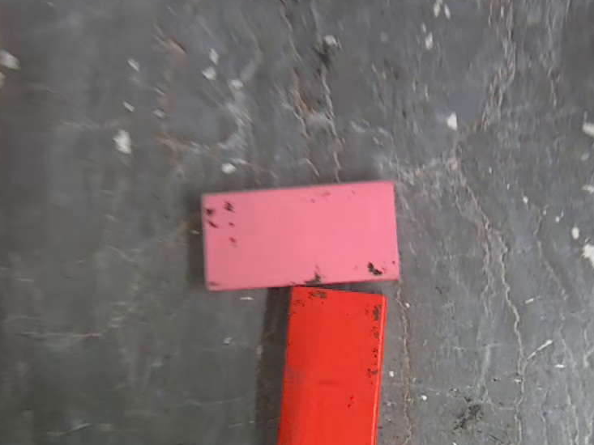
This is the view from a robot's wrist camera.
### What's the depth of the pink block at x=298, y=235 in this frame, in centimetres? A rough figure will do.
16

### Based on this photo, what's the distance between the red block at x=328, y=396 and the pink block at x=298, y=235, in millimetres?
46

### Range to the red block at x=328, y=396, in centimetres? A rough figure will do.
16

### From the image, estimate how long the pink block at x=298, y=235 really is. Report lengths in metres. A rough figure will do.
0.06

